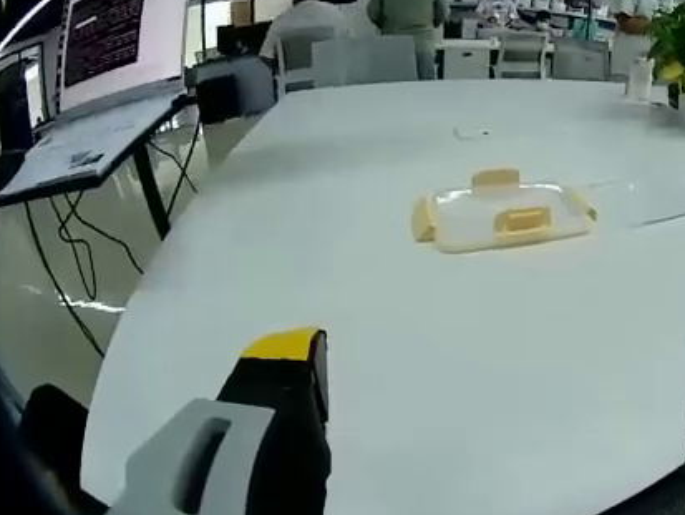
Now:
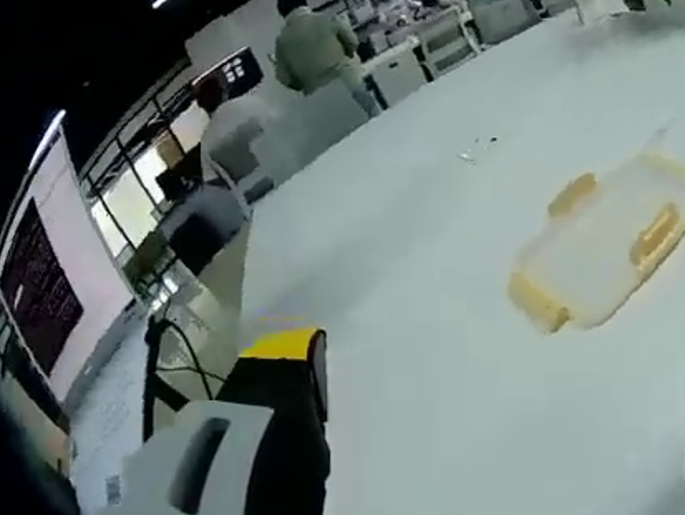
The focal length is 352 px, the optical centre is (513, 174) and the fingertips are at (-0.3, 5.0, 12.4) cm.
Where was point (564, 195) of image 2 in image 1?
[486, 174]
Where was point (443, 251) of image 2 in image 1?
[396, 173]
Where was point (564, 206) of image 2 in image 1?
[483, 182]
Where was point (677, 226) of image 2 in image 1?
[547, 228]
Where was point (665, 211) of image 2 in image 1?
[539, 210]
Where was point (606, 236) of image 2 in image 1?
[490, 204]
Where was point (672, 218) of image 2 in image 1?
[543, 217]
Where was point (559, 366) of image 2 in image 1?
[406, 264]
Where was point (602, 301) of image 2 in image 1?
[461, 241]
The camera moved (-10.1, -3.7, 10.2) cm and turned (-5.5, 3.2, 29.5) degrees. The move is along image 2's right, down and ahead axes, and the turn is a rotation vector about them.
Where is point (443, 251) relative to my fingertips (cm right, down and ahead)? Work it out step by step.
In image 1: (396, 173)
Lens distortion: small
Corrected for the turn = (396, 173) rotated by (5.5, -3.2, -29.5) degrees = (381, 204)
Shift in x = 381 − 443 = -62 px
Pixels from centre = 381 − 513 = -132 px
Depth = (focal length × move right − pixels from centre × move ahead) ÷ shift = (352 × (-10.1) − (-132) × 10.2) ÷ (-62) = (-3555.2 − (-1346.4)) ÷ (-62) = -2208.8 ÷ (-62) = 35.6 cm
Right of the camera ≈ -7.3 cm
Down from the camera ≈ 8.0 cm
Offset = (right, down, depth) − fingertips = (-7.3, 8.0, 35.6) − (-0.3, 5.0, 12.4) = (-7.0, 3.0, 23.2) cm
Would closing now pinch that exact spot? no
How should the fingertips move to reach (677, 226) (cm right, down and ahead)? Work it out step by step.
In image 1: (547, 228)
Lens distortion: too large to triangulate
Depth by eye ≈ 26.3 cm
Right of the camera ≈ 13.4 cm
Down from the camera ≈ 4.3 cm
Offset = (right, down, depth) − fingertips = (13.4, 4.3, 26.3) − (-0.3, 5.0, 12.4) = (13.7, -0.7, 13.9) cm
Would closing now pinch that exact spot? no
